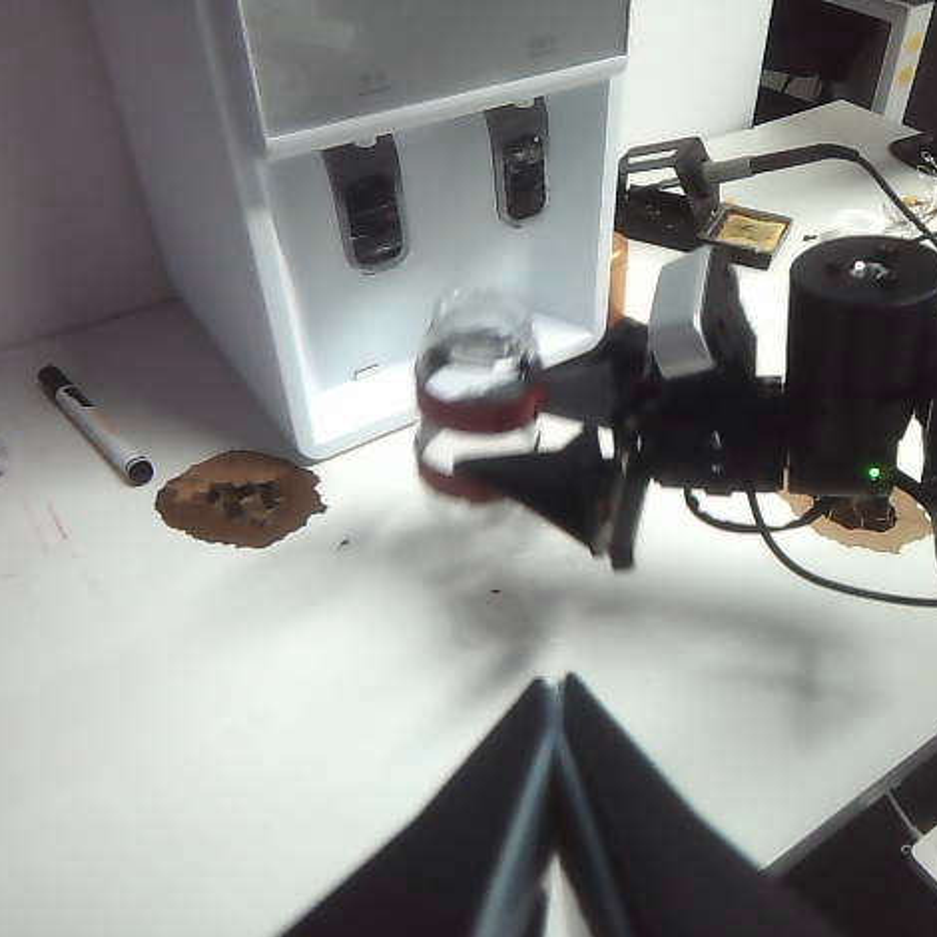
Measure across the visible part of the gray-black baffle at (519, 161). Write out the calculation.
Real size ≈ 3.3 cm
Endpoints: (493, 165), (545, 158)
Apparent size = √((545 - 493)² + (165 - 158)²) = 52 px
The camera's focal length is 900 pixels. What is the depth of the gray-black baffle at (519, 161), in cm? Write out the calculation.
Distance from the camera = focal length · real size / apparent size = 900 · 3.3 / 52 = 57.1 cm
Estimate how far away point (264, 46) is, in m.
0.414
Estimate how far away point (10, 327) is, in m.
0.702
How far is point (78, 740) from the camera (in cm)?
45.9
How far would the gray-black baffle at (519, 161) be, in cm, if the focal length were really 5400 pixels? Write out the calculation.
Distance from the camera = focal length · real size / apparent size = 5400 · 3.3 / 52 = 342.7 cm
